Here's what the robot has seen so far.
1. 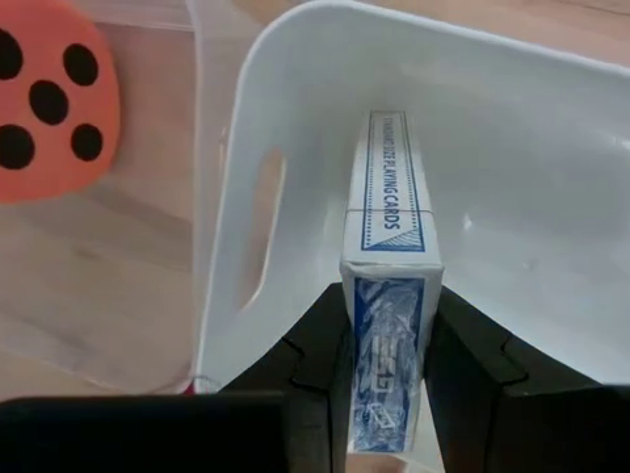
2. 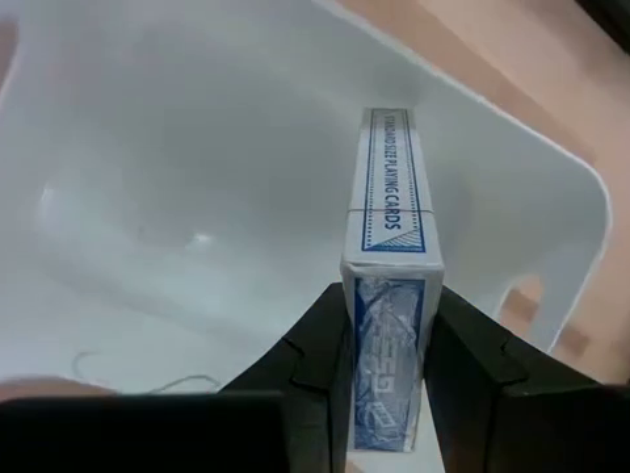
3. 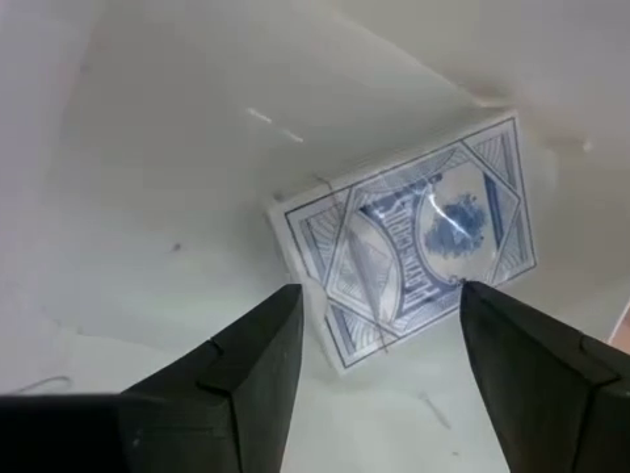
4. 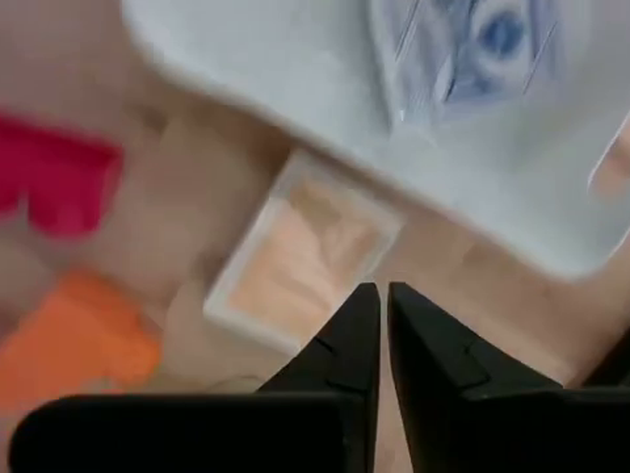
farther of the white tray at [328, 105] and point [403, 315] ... the white tray at [328, 105]
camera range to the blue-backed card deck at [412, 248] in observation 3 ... 14.8 cm
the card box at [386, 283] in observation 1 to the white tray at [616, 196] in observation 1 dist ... 12.5 cm
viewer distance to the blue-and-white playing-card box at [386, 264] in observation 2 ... 7.7 cm
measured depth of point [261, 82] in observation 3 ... 13.5 cm
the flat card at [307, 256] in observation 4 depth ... 21.3 cm
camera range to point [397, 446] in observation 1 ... 9.6 cm
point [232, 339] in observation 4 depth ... 24.1 cm
